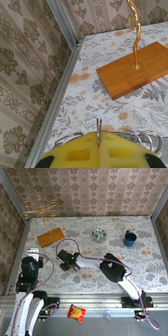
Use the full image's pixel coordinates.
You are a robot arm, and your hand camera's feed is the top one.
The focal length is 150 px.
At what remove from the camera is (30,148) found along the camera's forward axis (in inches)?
16.33

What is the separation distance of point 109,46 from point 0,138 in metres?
0.429

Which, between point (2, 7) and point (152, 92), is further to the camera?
point (2, 7)

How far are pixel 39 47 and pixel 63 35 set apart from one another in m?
0.182

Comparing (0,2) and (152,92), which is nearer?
(152,92)

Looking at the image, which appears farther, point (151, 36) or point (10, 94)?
point (151, 36)

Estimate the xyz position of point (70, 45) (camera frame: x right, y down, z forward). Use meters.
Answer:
(-0.063, -0.178, 0.672)

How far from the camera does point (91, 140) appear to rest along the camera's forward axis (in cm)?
7.9

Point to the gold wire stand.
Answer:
(138,29)

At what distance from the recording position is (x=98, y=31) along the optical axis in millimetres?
629

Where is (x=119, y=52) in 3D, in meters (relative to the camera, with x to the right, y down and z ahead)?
(0.122, -0.106, 0.485)

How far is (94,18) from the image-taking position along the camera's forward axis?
1.935 feet

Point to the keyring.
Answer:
(98, 125)

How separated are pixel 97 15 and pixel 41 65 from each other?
302 mm

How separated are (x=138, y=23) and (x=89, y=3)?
0.338m

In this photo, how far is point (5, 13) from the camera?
0.378 m

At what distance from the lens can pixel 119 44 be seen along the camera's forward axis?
51.9cm

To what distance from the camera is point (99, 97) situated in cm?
39.2

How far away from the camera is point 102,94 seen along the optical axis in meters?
0.395
